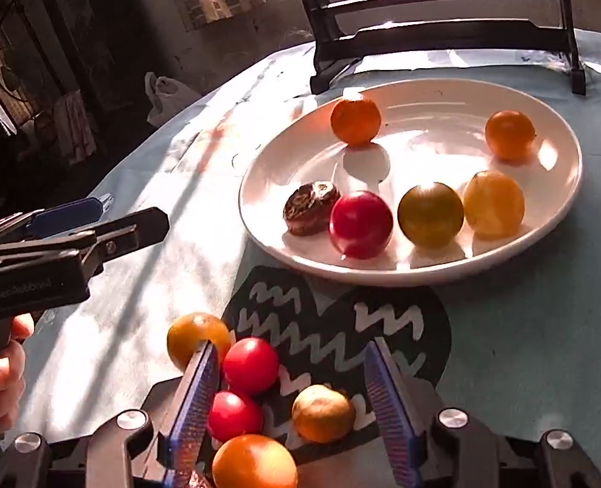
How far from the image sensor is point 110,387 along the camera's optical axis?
0.744ft

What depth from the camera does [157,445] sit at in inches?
2.76

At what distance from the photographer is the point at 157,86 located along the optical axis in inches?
45.77

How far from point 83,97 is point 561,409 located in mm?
2213

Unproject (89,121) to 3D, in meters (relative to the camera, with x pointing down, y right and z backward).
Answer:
(-0.672, -1.138, -1.725)

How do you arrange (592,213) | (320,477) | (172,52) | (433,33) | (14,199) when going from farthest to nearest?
(14,199) > (172,52) > (433,33) > (592,213) > (320,477)

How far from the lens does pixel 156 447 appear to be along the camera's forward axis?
6.9 cm

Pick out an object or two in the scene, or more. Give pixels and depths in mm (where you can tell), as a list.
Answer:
- red plum (361, 225): 206 mm
- yellow-orange fruit (198, 339)
- white plate (443, 148): 289 mm
- small tan fruit (322, 414): 151 mm
- dark brown fruit (310, 208): 246 mm

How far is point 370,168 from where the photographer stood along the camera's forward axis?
0.301 metres

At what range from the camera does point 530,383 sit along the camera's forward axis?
0.141m

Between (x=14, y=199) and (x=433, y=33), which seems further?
(x=14, y=199)

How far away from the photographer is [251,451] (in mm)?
138

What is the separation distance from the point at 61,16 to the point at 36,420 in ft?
6.476

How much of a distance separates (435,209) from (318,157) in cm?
16.6

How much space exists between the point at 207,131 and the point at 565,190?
421 millimetres

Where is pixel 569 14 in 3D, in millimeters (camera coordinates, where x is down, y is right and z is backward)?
(-270, 314, -289)

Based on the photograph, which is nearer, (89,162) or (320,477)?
(320,477)

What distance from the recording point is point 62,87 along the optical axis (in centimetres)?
175.4
